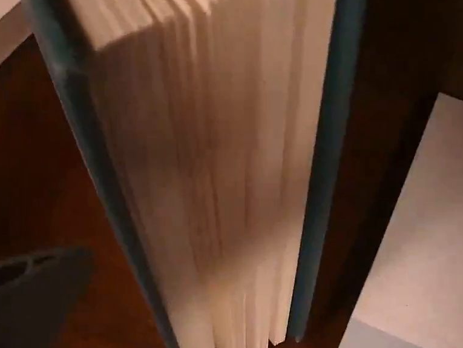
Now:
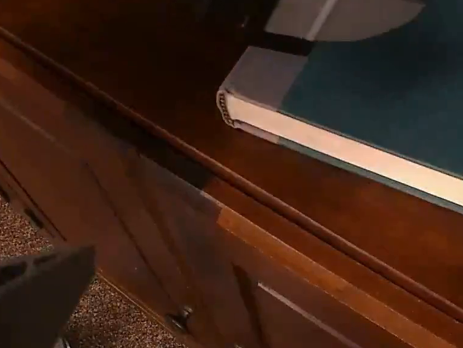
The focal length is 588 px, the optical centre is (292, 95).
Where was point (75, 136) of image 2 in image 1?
out of view
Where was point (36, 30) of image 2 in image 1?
out of view
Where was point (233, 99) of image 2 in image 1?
out of view
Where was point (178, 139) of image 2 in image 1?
out of view
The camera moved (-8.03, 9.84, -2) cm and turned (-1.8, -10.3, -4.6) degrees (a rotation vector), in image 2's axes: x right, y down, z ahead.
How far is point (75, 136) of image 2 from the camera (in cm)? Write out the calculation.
In image 1: out of view, so can't triangulate
Depth by eye ≈ 36.5 cm
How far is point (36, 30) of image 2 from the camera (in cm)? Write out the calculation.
In image 1: out of view, so can't triangulate
Depth by eye ≈ 37.2 cm
